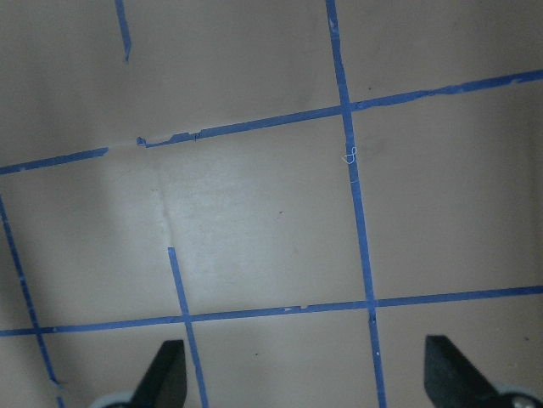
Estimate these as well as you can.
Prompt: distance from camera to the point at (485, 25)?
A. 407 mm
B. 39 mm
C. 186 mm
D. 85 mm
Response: A

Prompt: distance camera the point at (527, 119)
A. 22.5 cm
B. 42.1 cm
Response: B

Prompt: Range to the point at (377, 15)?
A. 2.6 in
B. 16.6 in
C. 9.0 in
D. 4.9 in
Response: B

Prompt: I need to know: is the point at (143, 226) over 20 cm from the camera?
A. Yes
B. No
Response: A

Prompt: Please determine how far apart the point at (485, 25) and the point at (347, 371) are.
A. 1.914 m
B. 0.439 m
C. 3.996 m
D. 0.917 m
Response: B

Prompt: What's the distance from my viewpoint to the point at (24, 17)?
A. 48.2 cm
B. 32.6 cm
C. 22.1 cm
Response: A

